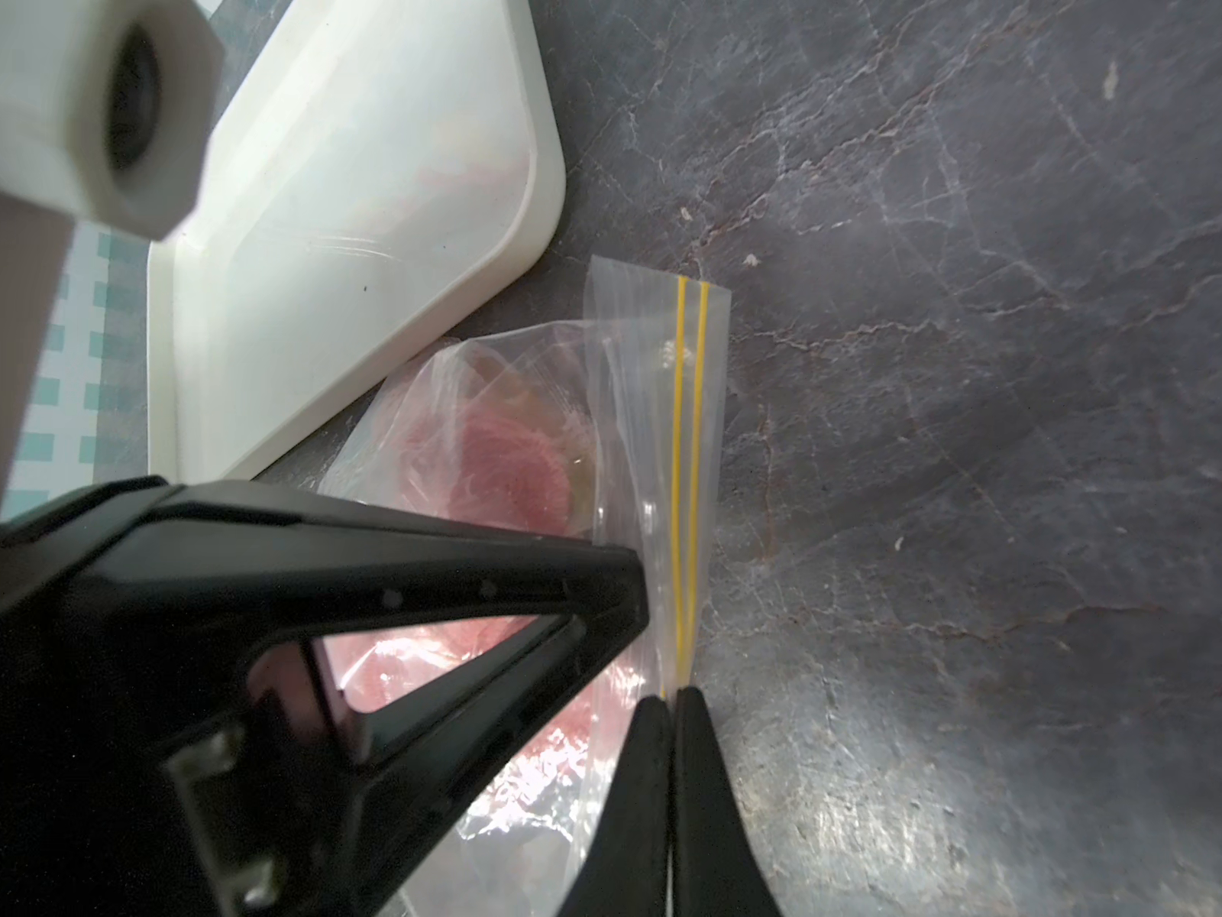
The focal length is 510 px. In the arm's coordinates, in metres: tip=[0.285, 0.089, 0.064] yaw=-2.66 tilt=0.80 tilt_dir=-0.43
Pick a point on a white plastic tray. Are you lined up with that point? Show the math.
White plastic tray: at (383, 199)
Going straight down, the gripper lands at: (775, 665)
Error right in the picture ≈ -0.203 m
Error up in the picture ≈ 0.190 m
Picture right, in the arm's axes = (cos(yaw), sin(yaw)) = (cos(-2.66), sin(-2.66)) = (-0.886, -0.463)
Picture up, in the arm's axes = (-sin(yaw), cos(yaw)) = (0.463, -0.886)
Move = error right * picture right + error up * picture up = -0.203 * (-0.886, -0.463) + 0.190 * (0.463, -0.886) = (0.268, -0.074) m
New position = tip + move = (0.285, 0.089) + (0.268, -0.074) = (0.553, 0.015) m
Length of the move = sqrt(0.268^2 + (-0.074)^2) = 0.278 m
Lined up (within 0.02 m)? 0.278 >= 0.02, so no
